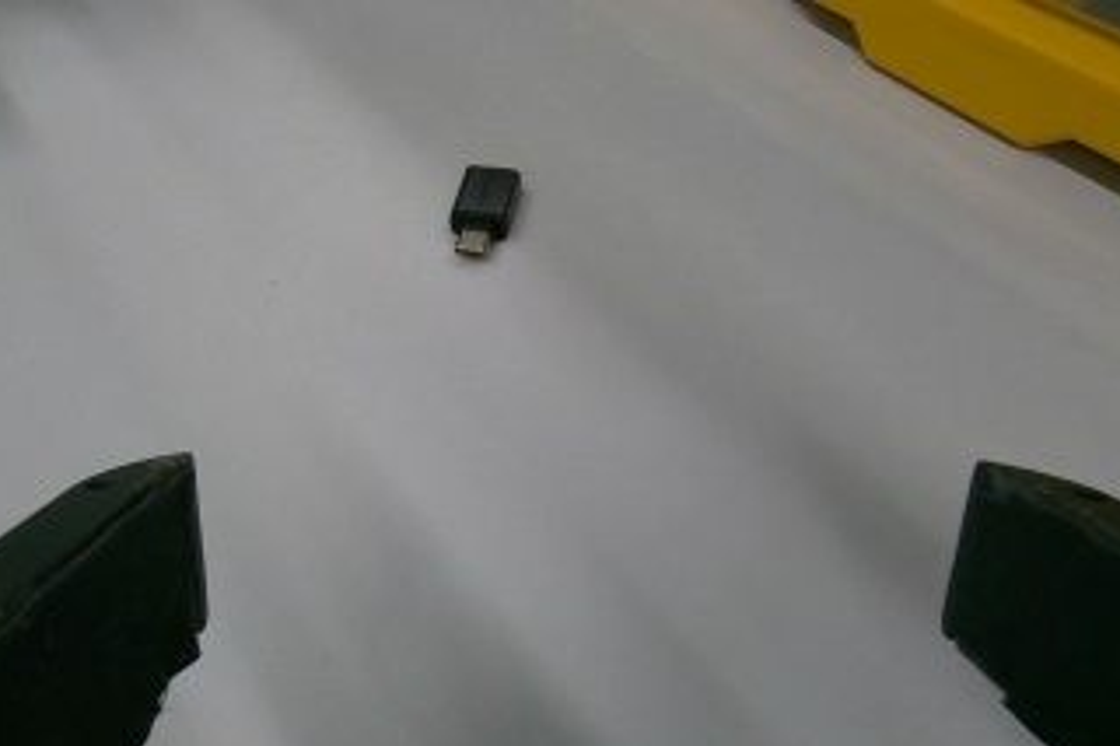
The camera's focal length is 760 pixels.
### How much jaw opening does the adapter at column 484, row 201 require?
I'd put it at 1.5 cm.

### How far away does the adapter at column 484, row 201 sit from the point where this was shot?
The depth is 18.9 cm.

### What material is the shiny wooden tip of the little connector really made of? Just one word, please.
Metal

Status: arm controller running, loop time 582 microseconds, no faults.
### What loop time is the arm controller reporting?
The arm controller reports a loop time of 582 microseconds.

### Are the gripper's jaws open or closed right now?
Wide open

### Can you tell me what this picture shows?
A small dark adapter with a shiny plug lies on a pale surface in front of two dark gripper jaws, with part of a yellow object in the top right corner.

